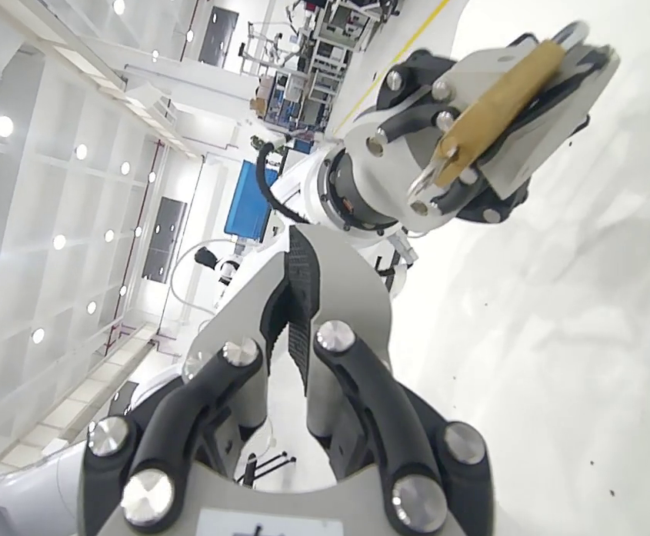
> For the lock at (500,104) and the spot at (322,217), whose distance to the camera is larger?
the spot at (322,217)
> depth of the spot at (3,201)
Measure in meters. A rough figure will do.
~3.53 m
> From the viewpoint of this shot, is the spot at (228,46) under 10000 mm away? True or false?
true
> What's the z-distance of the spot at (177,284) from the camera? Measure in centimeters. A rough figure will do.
~692 cm
